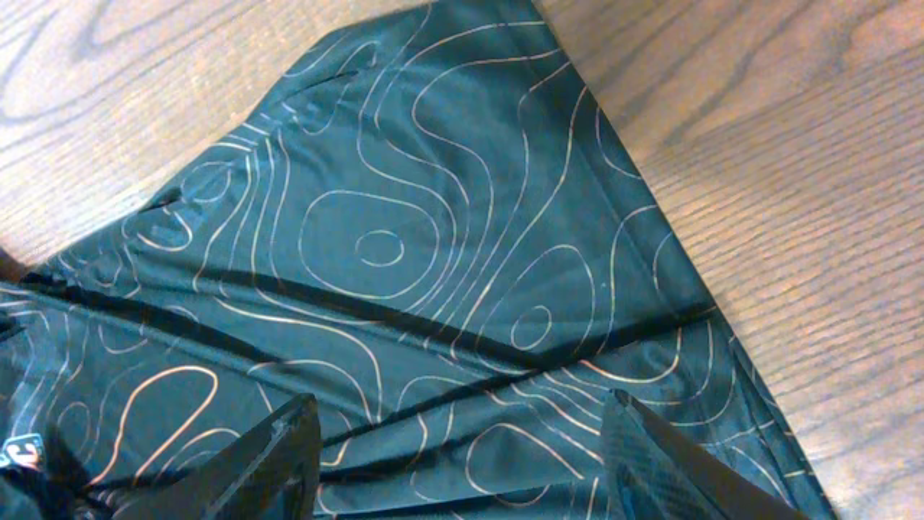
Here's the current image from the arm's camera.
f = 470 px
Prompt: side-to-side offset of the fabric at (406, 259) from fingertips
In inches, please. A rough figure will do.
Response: Left 1 in

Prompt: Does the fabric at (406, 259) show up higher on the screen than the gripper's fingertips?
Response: Yes

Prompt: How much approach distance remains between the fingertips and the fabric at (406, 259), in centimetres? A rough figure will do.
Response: Around 16 cm

